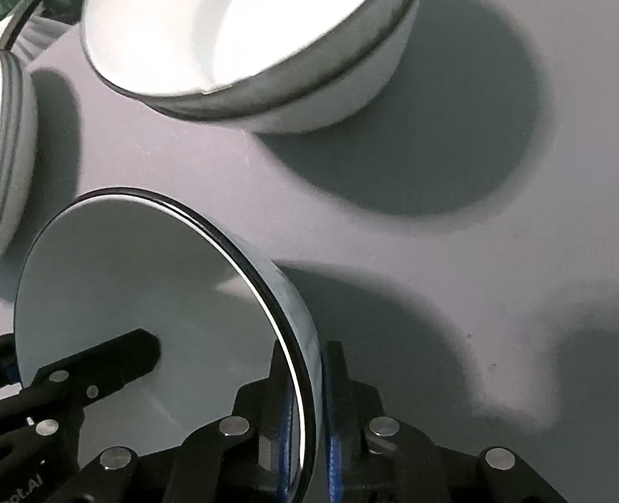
### Camera-to-spot at (279, 173) range?
Options: 11.8 inches | 6.9 inches
6.9 inches

### What's the distance to the spot at (569, 243) from the camera position?
Options: 10.7 inches | 5.4 inches | 3.9 inches | 7.6 inches
5.4 inches

### what depth is the spot at (304, 181) at
Options: 6.8 inches | 11.6 inches
6.8 inches

### Determine whether the spot at (337, 179) is positioned at a distance of less than 15 inches from the camera.
Options: Yes | No
Yes

### What depth does the camera see the spot at (534, 265) at?
Options: 9.7 inches | 5.6 inches | 3.3 inches
5.6 inches

